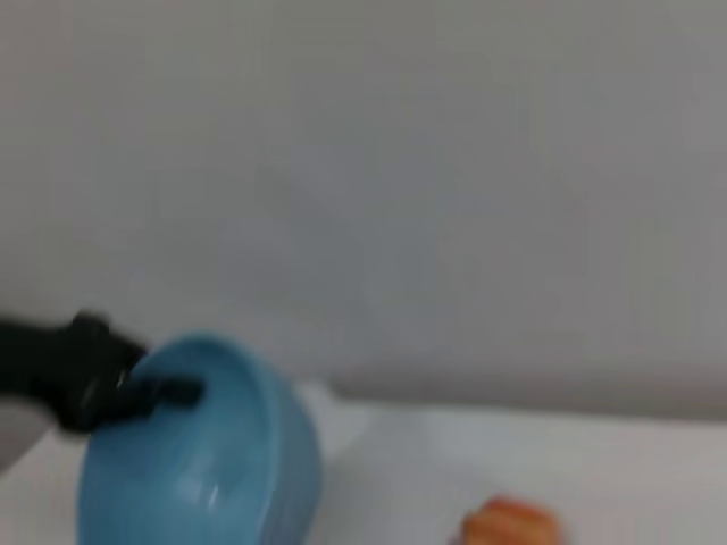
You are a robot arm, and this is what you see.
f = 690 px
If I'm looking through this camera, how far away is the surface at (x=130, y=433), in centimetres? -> 45 centimetres.
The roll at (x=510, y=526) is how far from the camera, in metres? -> 0.39 metres.
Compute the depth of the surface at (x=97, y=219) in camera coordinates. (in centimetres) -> 64 centimetres.
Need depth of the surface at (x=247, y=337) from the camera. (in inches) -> 26 inches.
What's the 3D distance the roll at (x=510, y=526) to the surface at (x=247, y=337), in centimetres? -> 35 centimetres.
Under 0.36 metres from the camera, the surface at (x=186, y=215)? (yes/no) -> No.
